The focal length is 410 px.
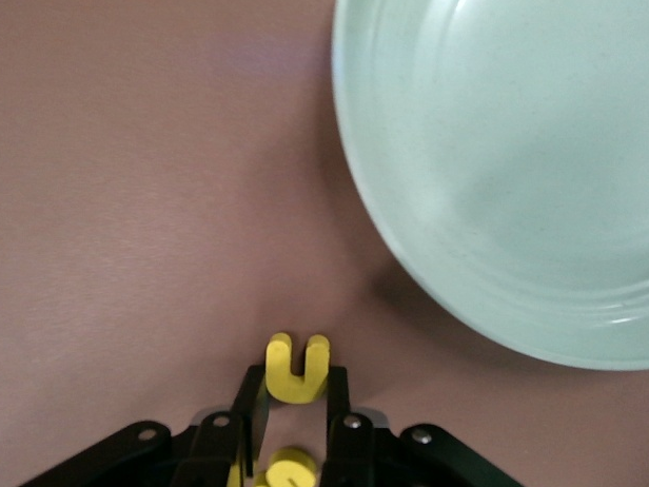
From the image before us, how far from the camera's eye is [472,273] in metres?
0.147

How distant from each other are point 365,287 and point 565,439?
10.6 cm

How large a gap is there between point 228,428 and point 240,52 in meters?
0.124

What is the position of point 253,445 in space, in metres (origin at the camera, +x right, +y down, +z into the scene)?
(-0.023, 0.065, 0.131)

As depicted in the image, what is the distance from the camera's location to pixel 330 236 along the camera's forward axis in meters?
0.153

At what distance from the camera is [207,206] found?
15.0 cm

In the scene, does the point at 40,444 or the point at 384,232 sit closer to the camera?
the point at 384,232

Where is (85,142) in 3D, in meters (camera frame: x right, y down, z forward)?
(-0.086, -0.036, 0.146)

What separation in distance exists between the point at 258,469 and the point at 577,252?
0.497 feet

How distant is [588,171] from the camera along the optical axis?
14.9 cm

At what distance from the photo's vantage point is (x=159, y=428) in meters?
0.114

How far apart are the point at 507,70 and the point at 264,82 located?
8.6 cm

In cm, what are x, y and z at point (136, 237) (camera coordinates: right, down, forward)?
(-7.0, -0.2, 15.1)

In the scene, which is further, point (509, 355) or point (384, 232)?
point (509, 355)

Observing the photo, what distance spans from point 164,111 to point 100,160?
0.030 m

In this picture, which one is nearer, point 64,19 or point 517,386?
point 64,19

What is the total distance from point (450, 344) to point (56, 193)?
15.9 cm

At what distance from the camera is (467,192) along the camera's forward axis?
0.148 meters

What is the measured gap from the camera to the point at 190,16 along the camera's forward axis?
14.2 cm

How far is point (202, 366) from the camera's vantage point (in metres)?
0.158

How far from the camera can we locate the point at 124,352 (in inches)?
6.16
